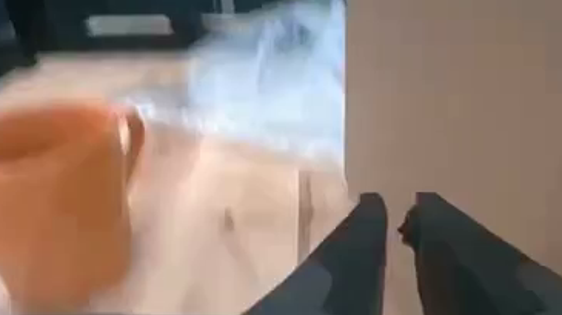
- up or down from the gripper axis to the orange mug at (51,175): Down.
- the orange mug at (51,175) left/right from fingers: 0.163 metres to the left.
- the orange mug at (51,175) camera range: 0.253 metres.
